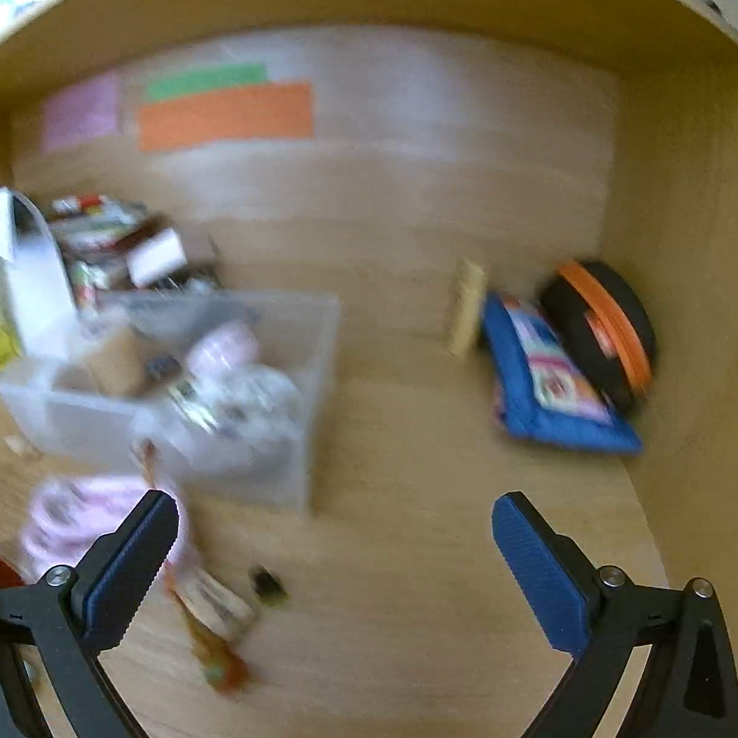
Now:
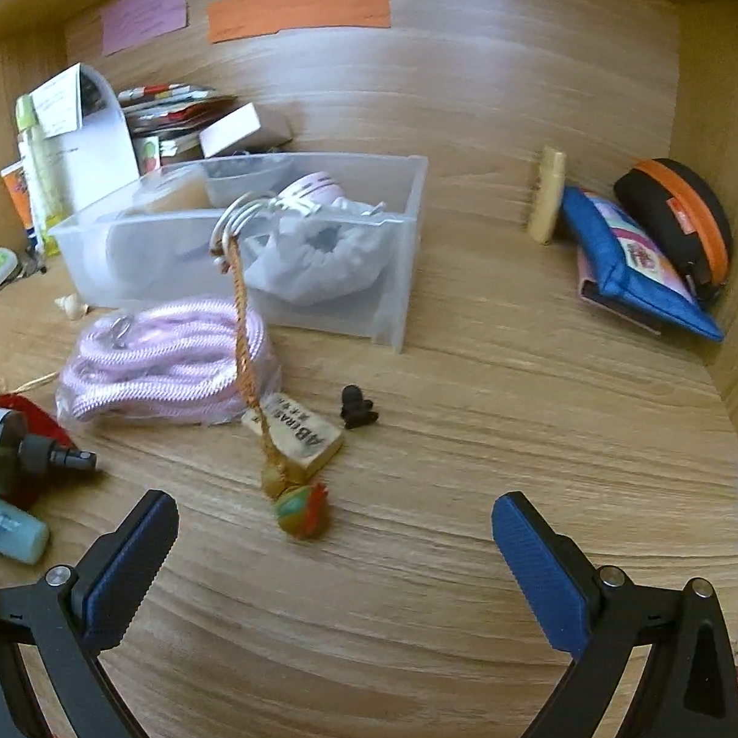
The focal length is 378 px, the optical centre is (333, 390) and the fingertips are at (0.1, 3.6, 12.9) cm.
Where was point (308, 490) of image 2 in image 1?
[229, 660]
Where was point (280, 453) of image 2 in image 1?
[203, 626]
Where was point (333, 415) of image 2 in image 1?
[248, 589]
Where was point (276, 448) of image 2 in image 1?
[199, 622]
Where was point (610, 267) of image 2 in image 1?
[521, 404]
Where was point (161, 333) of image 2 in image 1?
[99, 510]
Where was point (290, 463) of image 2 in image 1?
[212, 635]
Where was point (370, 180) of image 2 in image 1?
[285, 323]
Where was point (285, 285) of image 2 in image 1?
[202, 457]
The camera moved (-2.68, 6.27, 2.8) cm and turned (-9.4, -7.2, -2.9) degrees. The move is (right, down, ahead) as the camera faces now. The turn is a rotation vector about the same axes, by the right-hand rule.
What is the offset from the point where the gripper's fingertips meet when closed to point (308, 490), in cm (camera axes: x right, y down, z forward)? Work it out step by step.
Match in image 1: (229, 660)
Lens distortion: too large to triangulate
Depth by eye ≈ 12.7 cm
Right of the camera ≈ -0.9 cm
Down from the camera ≈ 3.5 cm
Offset = (right, down, depth) − fingertips = (-0.9, 3.5, 12.7) − (0.1, 3.6, 12.9) = (-1.0, -0.1, -0.2) cm
If I closed now, would that point be between the fingertips? yes
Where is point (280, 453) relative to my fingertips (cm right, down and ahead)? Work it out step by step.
Match in image 1: (203, 626)
Lens distortion: too large to triangulate
Depth by eye ≈ 14.6 cm
Right of the camera = (x − centre x) × depth ÷ focal length = (280 − 333) × 14.6 ÷ 378 = -2.0 cm
Down from the camera = (y − centre y) × depth ÷ focal length = (453 − 390) × 14.6 ÷ 378 = 2.4 cm
Offset = (right, down, depth) − fingertips = (-2.0, 2.4, 14.6) − (0.1, 3.6, 12.9) = (-2.1, -1.2, 1.7) cm
If I closed now, would that point be between the fingertips? no
